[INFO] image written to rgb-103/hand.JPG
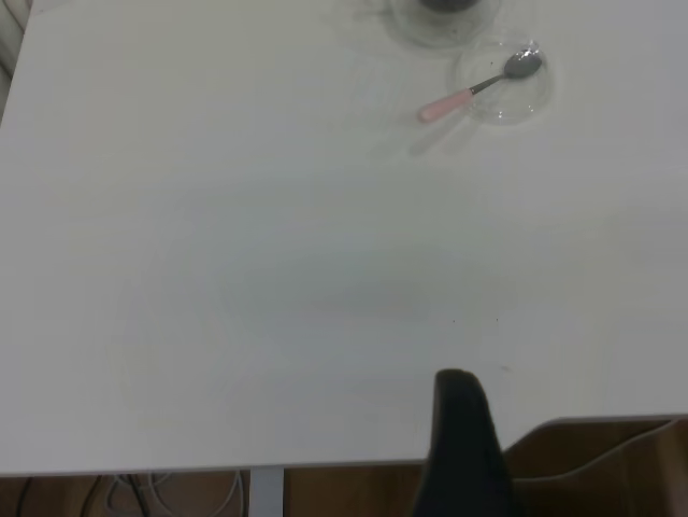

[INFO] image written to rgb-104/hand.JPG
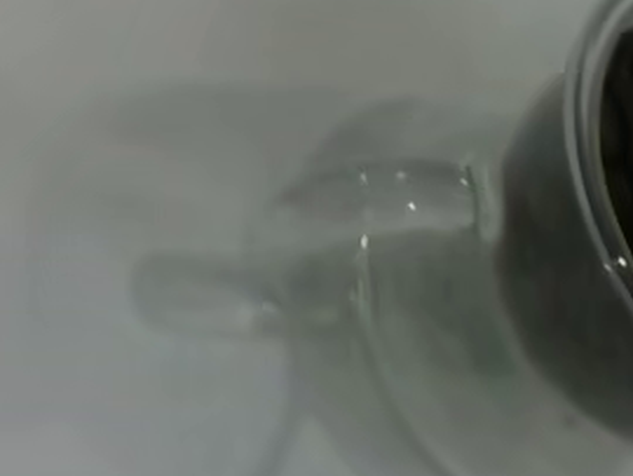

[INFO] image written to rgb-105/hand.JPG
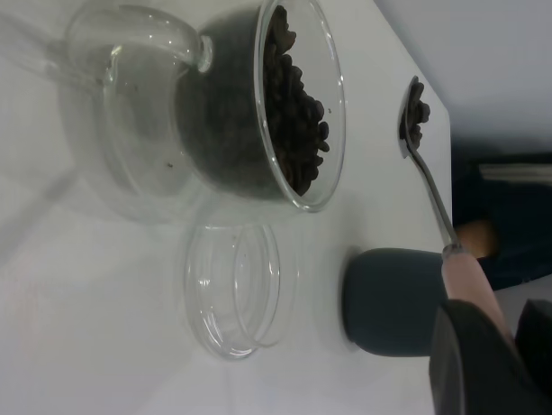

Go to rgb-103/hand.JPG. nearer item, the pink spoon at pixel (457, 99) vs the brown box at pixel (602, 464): the pink spoon
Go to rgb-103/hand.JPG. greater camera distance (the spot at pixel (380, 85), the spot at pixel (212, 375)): the spot at pixel (380, 85)
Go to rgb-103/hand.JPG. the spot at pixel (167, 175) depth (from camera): 54.7 cm
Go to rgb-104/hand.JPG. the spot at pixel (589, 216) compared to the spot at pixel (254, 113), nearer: the spot at pixel (589, 216)
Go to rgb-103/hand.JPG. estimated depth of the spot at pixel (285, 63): 59.5 cm
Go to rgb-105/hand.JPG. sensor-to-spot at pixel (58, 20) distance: 21.3 cm
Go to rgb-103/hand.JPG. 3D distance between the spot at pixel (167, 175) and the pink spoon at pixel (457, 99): 25.4 cm
